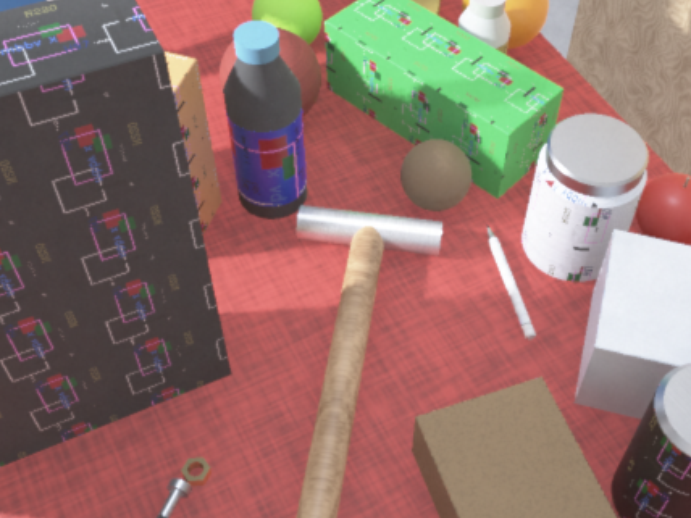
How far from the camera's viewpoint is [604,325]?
59.7cm

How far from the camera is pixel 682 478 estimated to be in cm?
50.9

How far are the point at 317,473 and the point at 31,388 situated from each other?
0.587 feet

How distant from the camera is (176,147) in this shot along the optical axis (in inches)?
19.18

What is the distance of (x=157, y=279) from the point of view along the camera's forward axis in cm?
55.6

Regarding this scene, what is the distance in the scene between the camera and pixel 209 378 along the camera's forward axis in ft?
2.147

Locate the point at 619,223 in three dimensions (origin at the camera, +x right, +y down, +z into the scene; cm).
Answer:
(19.6, -2.6, 65.7)

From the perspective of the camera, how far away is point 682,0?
1067 millimetres

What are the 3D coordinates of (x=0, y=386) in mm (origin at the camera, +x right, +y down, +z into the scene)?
(-199, 75, 564)

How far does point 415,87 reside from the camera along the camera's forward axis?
2.478 ft

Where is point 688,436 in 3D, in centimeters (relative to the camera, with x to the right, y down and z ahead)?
(18.7, 9.7, 49.3)

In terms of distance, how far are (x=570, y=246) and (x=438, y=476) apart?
20.8 cm

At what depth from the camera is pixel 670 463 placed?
50.7 cm

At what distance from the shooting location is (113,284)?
54.2cm
